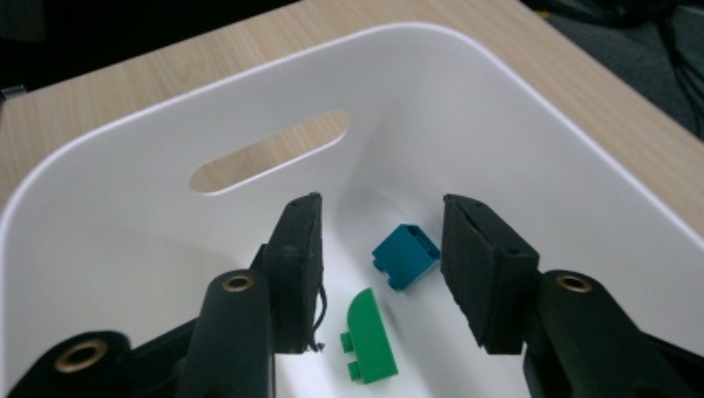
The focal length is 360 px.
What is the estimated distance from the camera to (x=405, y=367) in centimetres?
21.9

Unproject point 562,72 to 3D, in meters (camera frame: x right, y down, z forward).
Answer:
(0.203, -0.122, 0.346)

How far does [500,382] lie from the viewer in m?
0.213

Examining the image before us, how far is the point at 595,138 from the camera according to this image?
0.307 m

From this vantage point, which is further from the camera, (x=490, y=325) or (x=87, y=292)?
(x=87, y=292)

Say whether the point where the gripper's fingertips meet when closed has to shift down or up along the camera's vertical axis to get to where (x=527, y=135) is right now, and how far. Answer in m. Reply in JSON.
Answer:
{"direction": "up", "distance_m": 0.032}

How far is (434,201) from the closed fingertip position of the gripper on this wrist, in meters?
0.126

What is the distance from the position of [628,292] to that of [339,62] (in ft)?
0.475

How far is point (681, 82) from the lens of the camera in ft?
3.951

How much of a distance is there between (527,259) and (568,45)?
38.6 centimetres

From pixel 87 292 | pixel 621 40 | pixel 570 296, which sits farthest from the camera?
pixel 621 40

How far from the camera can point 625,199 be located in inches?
4.69

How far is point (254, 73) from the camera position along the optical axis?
139 mm

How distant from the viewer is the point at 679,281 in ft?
0.375

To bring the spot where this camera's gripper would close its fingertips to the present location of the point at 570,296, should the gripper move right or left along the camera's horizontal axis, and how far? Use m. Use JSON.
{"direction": "right", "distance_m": 0.030}

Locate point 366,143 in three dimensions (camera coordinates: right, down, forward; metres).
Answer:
(0.009, -0.032, 0.209)

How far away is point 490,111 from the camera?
0.511 feet

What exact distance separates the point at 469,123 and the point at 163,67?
0.317 m

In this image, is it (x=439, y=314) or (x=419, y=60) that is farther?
(x=439, y=314)

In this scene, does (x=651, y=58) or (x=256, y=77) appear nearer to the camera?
(x=256, y=77)

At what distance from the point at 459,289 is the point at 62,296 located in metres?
0.124

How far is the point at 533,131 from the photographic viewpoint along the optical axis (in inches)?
5.52

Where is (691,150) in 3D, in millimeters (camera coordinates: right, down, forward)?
(284, -41, 299)

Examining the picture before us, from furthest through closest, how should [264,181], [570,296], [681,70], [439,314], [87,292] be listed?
1. [681,70]
2. [439,314]
3. [264,181]
4. [87,292]
5. [570,296]

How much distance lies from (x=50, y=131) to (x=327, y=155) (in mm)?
279

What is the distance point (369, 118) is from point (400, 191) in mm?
70

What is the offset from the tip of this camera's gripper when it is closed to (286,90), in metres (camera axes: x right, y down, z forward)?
(-0.036, -0.052, 0.040)
